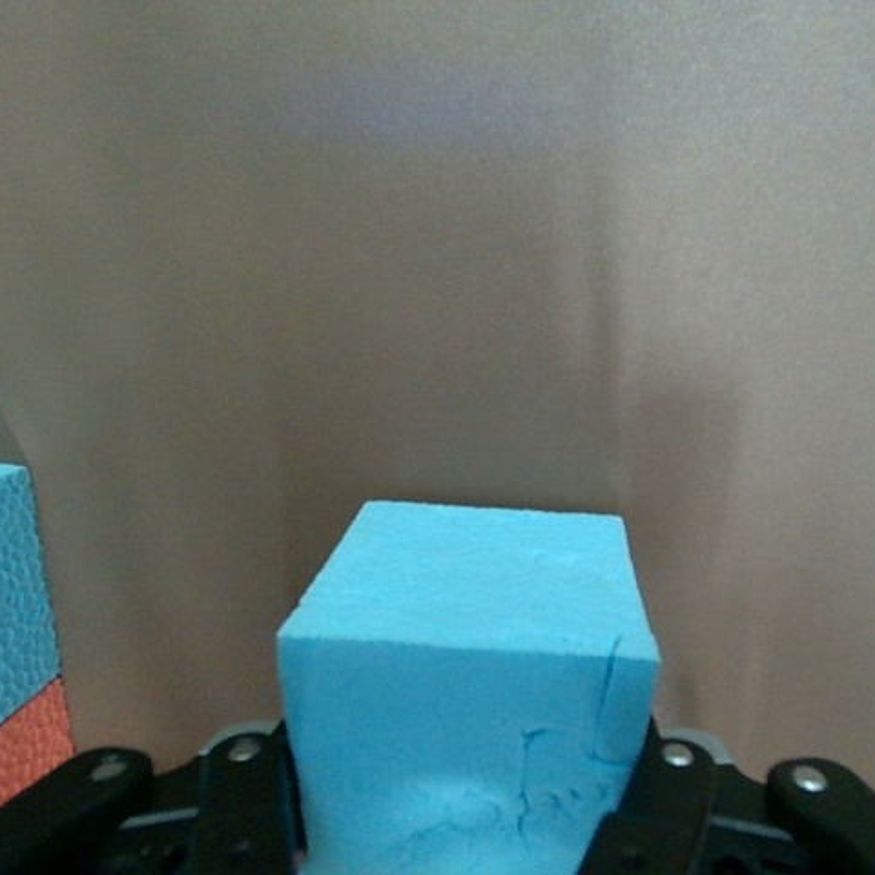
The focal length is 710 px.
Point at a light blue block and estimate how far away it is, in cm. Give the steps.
Pixel: (469, 648)
Opposite edges: (283, 688), (653, 688)
Apparent span = 653 - 283 = 370 px
Real span ~ 5.8 cm
Depth = focal length * real span / apparent span = 710 * 5.8 / 370 = 11.1 cm
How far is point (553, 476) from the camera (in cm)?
16.3
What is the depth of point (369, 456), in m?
0.165
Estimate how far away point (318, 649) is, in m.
0.108
